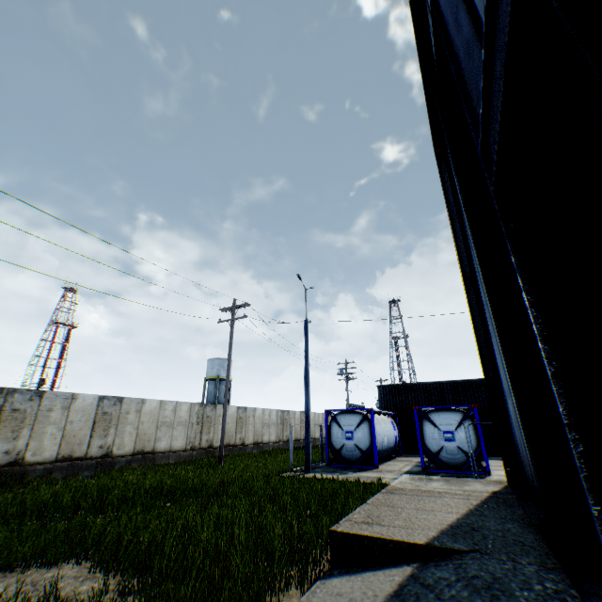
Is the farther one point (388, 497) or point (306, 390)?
point (306, 390)

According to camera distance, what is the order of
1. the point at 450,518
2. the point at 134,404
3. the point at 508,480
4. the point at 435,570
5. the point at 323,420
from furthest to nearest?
the point at 323,420 → the point at 134,404 → the point at 508,480 → the point at 450,518 → the point at 435,570

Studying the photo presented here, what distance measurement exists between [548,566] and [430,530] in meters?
1.63

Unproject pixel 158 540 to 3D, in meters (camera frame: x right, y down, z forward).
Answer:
(-2.61, 4.39, 5.52)

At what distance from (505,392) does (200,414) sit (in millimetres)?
18609

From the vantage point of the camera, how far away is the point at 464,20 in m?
3.85

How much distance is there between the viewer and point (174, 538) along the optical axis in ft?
17.1

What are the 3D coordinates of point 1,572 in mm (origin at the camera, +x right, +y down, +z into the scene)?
(-5101, 4621, 5125)

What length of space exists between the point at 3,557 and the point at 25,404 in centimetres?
960

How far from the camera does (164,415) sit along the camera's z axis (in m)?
18.4

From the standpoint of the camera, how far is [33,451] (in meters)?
12.6

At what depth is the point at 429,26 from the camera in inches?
336

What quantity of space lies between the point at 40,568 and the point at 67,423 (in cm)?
1066

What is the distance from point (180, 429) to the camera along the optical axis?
19.2 m

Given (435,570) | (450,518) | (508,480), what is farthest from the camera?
(508,480)

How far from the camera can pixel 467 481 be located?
30.3ft

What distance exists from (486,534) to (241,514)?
4.82 meters

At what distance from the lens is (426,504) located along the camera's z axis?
6535mm

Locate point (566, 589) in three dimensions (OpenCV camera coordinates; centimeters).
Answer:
(277, 301, 314)

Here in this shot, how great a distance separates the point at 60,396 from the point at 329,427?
13745 millimetres

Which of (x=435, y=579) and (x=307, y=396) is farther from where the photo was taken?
(x=307, y=396)

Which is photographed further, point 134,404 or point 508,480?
point 134,404

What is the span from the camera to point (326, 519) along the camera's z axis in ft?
22.9
